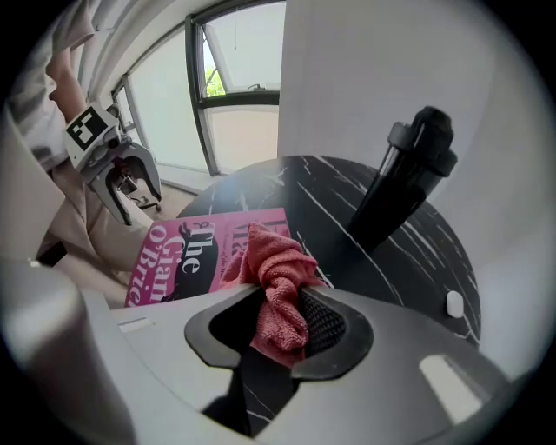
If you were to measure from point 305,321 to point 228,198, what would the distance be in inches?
10.44

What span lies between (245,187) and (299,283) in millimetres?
264

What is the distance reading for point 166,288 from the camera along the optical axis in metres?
0.12

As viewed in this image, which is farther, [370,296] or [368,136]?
[368,136]

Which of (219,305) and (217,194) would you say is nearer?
(219,305)

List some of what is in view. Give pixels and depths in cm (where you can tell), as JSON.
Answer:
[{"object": "tall black bottle", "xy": [408, 182]}, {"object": "bunched pink-red cloth", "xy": [279, 295], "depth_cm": 8.3}]

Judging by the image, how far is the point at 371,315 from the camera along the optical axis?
0.161ft

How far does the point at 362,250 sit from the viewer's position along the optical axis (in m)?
0.20

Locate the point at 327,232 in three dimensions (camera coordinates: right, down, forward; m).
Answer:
(0.085, 0.022, 0.227)

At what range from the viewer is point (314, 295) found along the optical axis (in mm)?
78

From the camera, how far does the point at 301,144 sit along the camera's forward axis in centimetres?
66.0

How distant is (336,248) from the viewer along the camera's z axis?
20.5cm

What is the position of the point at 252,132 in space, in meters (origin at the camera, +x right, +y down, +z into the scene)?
(-0.233, -0.760, 1.005)

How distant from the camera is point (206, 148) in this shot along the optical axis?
1.18 metres

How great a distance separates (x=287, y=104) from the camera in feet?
1.72

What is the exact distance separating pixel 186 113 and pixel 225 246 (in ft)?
5.63

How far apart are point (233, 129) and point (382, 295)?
56.16 inches
